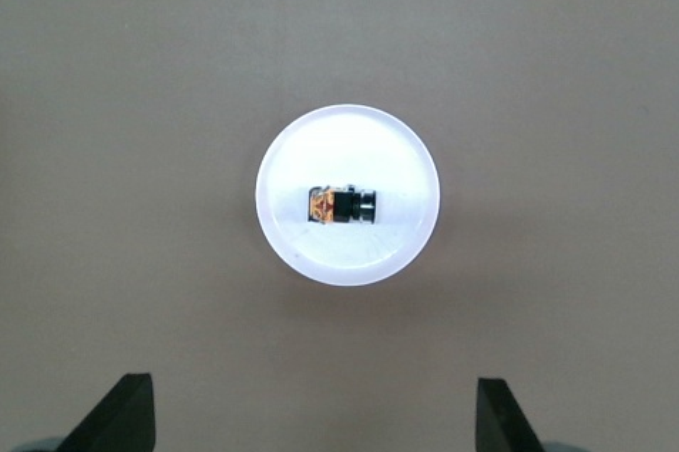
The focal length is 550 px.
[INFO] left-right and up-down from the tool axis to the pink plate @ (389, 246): Right by 4.9 centimetres / down by 4.5 centimetres
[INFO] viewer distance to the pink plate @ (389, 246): 57.5 centimetres
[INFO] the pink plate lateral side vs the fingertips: Right
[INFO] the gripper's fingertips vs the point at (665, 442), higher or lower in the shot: Higher
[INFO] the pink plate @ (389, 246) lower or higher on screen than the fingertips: Higher
